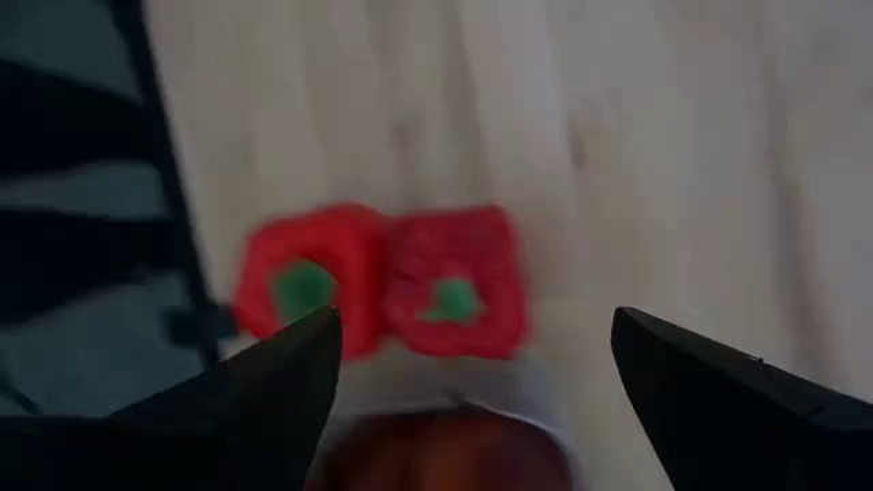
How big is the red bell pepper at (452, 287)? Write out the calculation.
Real size ≈ 5.8 cm
Opposite edges: (444, 213), (460, 354)
Size in the image = √((460 − 444)² + (354 − 213)²) = 142 px
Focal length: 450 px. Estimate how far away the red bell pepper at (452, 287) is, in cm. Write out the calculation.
Distance from the camera = focal length × real size ÷ size in the image = 450 × 5.8 ÷ 142 = 18.4 cm
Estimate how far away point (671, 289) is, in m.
0.220
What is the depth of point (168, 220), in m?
0.298
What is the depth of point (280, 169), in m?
0.271
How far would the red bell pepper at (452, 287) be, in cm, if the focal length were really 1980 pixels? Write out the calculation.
Distance from the camera = focal length × real size ÷ size in the image = 1980 × 5.8 ÷ 142 = 80.9 cm
